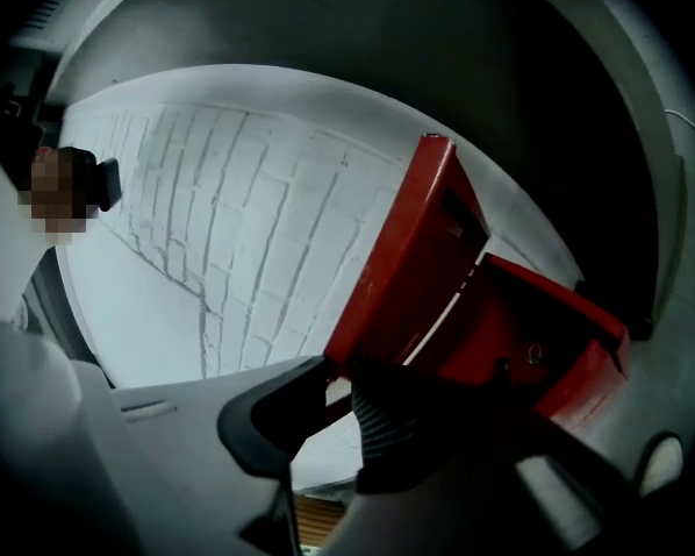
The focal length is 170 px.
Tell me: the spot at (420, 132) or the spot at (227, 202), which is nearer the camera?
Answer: the spot at (420, 132)
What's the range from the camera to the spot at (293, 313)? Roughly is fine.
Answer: approximately 12 inches
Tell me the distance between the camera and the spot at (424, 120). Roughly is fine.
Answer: approximately 7 inches
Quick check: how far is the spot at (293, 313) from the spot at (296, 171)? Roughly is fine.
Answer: approximately 9 inches
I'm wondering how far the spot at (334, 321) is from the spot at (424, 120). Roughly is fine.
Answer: approximately 13 inches
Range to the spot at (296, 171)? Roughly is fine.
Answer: approximately 9 inches
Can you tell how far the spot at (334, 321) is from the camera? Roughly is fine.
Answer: approximately 12 inches
